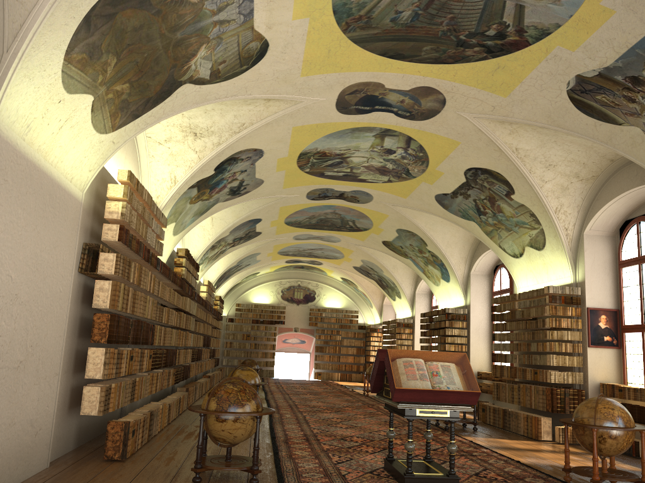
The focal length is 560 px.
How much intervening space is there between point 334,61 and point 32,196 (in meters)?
6.09

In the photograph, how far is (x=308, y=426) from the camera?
14021 mm

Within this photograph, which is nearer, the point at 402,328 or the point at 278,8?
the point at 278,8

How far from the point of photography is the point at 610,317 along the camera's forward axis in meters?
14.2

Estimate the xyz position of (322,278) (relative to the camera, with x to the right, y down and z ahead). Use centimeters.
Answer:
(2, 186, 3958)

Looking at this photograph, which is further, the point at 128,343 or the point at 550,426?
the point at 550,426

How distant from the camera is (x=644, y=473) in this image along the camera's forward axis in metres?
8.39

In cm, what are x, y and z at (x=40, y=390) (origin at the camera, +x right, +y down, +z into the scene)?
(-390, 192, 773)

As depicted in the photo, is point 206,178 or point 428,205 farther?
point 428,205

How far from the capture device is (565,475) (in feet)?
29.7

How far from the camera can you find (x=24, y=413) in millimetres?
7250

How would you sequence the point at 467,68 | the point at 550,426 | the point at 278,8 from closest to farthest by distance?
the point at 278,8 < the point at 467,68 < the point at 550,426

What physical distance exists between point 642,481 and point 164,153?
36.8ft

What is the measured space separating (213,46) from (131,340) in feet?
18.3

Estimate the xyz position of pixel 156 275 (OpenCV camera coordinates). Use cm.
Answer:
(-408, 55, 1372)

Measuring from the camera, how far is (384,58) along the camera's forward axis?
35.2ft

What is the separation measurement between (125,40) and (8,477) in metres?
5.72

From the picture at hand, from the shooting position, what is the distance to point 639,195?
1308 centimetres

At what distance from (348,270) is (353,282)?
2921 millimetres

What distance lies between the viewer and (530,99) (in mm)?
11199

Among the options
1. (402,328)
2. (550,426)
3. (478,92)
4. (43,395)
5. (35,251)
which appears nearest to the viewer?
(35,251)

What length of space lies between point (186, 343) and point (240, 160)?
724 centimetres

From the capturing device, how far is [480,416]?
1704 cm
